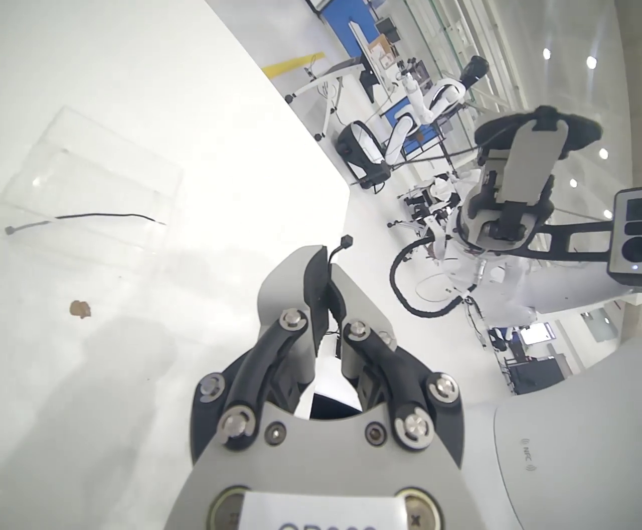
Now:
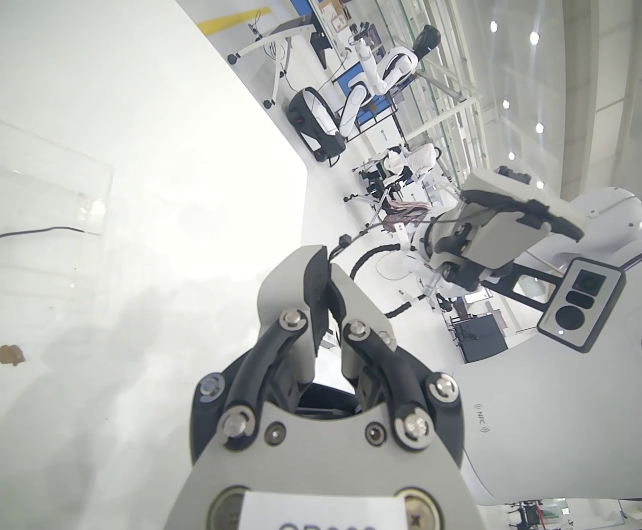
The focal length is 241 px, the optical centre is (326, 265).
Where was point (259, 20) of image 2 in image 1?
[314, 64]
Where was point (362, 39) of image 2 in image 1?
[409, 74]
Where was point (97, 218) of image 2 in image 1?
[166, 211]
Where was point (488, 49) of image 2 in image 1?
[542, 76]
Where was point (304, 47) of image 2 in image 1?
[353, 85]
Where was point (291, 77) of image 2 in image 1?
[341, 112]
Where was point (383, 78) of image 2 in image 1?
[429, 108]
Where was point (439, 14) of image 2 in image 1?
[488, 46]
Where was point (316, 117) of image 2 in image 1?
[362, 147]
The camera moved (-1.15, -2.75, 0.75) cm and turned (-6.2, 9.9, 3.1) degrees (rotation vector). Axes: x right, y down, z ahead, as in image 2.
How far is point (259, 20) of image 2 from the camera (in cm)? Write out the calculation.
Same point in image 1: (314, 64)
Lens distortion: too large to triangulate
Depth by eye ≈ 271.1 cm
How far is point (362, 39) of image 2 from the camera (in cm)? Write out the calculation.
Same point in image 1: (409, 74)
Lens distortion: too large to triangulate
Depth by eye ≈ 177.3 cm
